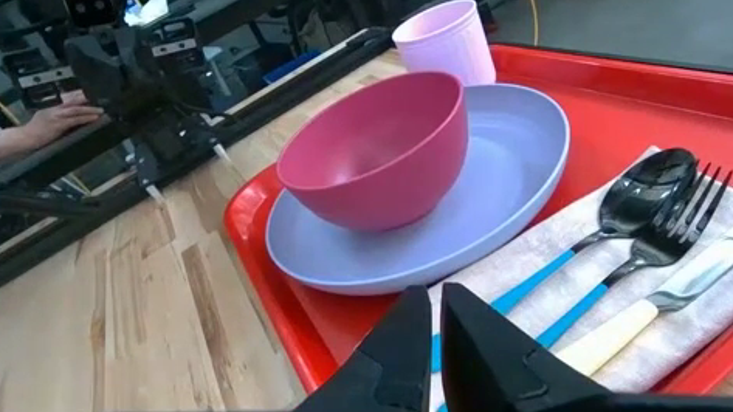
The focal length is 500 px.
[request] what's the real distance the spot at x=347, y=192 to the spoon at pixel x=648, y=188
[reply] 18.0 cm
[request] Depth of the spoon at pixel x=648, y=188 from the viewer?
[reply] 28.6 cm
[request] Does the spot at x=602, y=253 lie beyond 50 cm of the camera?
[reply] nope
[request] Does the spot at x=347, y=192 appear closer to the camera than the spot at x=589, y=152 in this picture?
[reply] yep
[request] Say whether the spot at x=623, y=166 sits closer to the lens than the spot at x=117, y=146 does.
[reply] yep
